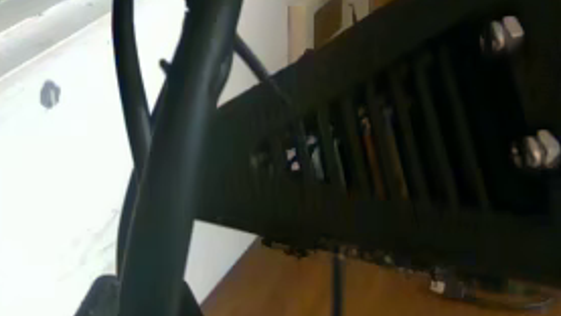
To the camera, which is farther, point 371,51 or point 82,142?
point 82,142

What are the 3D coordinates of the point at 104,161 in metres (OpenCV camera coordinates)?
(-0.133, 0.003, 0.485)

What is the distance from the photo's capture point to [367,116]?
12.5cm

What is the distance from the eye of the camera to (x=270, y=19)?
2.167ft

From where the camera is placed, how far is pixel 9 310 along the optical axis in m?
0.44

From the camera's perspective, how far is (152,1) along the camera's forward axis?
0.48 m

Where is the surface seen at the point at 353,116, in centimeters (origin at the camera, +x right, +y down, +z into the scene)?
(1.3, -0.8, 12.6)

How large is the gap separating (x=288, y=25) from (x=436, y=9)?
594 mm

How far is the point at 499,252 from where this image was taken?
11.7 centimetres

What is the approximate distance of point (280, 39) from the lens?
0.69 meters

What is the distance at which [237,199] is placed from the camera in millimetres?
131

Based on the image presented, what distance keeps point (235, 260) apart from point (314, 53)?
646mm

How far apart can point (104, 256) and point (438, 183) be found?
1.453 ft

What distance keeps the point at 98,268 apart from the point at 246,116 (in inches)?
16.72

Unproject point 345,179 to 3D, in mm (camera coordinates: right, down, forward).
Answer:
(11, 4, 125)

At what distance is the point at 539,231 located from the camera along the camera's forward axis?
0.12 meters

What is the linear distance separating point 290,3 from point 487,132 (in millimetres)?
596

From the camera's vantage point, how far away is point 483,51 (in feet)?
0.39

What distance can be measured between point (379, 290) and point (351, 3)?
336 mm
